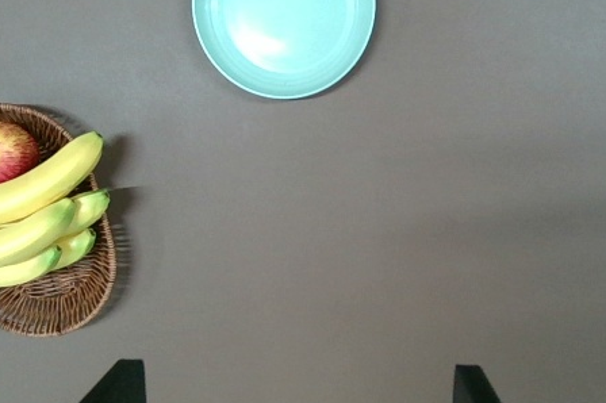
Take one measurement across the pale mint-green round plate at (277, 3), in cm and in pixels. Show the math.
Real span ≈ 19.9 cm
Edges: (192, 3), (375, 3)
Span in the image = 375 - 192 = 183 px
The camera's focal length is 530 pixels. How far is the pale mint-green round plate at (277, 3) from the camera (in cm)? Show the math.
Depth = focal length · real span / span in the image = 530 · 19.9 / 183 = 57.6 cm
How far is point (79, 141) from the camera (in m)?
0.559
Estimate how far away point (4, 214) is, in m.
0.543
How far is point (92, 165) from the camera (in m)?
0.567
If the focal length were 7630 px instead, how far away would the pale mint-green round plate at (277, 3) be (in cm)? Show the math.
Depth = focal length · real span / span in the image = 7630 · 19.9 / 183 = 829.7 cm
